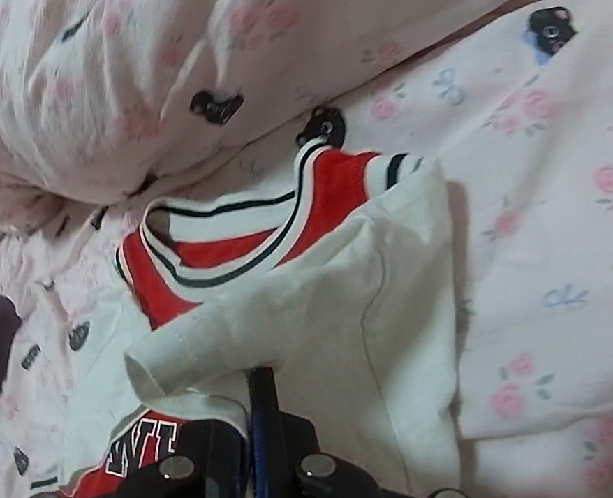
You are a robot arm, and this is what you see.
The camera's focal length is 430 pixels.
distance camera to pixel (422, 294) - 15 cm
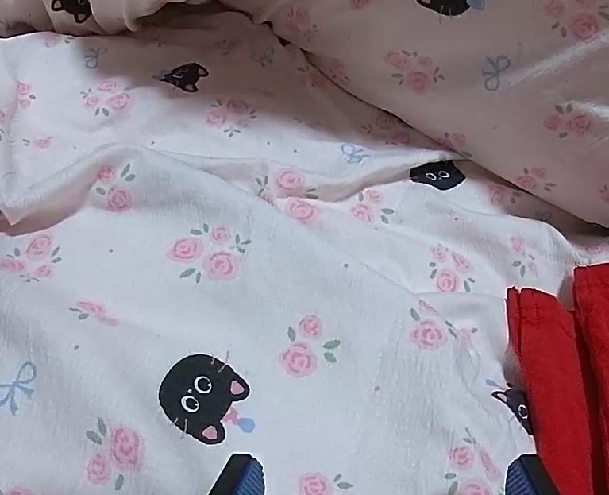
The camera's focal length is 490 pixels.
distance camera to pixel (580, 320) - 20 cm
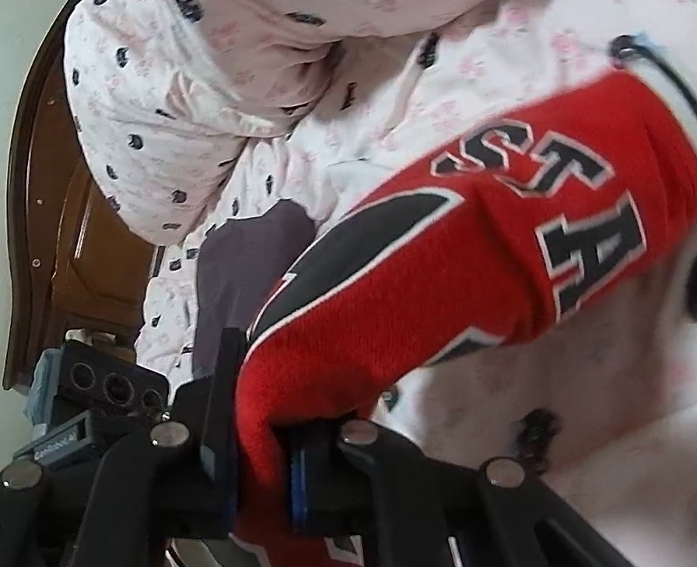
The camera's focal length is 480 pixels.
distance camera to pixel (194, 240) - 90 cm
